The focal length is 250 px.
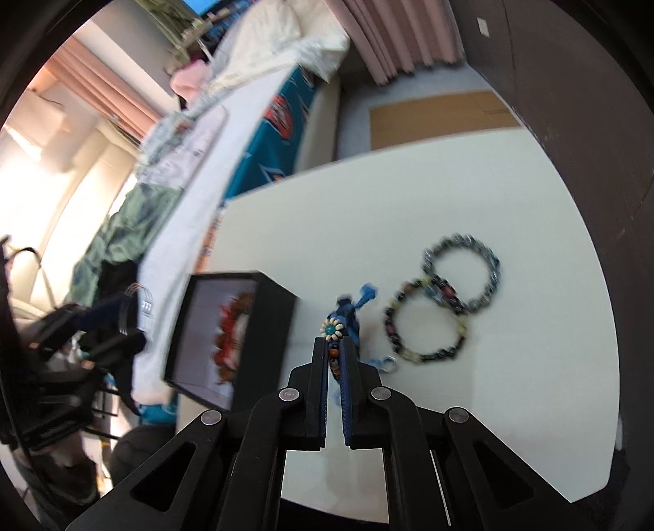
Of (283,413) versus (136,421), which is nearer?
(283,413)

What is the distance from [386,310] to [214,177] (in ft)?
1.465

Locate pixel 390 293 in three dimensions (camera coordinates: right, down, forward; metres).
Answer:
(0.048, 0.010, 0.198)

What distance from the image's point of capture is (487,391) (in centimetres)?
13.4

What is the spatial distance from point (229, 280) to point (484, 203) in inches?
9.51

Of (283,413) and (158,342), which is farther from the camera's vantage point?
(158,342)

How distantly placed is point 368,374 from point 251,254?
0.236m

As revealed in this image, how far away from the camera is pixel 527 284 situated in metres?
0.146

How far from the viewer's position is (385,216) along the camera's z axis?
0.228 meters

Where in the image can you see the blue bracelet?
(348, 310)

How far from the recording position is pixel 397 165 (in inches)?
9.71

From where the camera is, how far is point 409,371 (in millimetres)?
166

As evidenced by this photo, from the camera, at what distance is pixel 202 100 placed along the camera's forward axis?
958mm

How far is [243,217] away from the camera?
331mm

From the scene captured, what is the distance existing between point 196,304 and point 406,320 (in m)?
0.205

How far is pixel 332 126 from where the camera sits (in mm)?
906

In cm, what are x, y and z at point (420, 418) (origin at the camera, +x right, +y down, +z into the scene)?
(3.0, 4.5, 7.1)

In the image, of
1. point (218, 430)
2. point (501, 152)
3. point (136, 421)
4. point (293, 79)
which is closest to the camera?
point (218, 430)
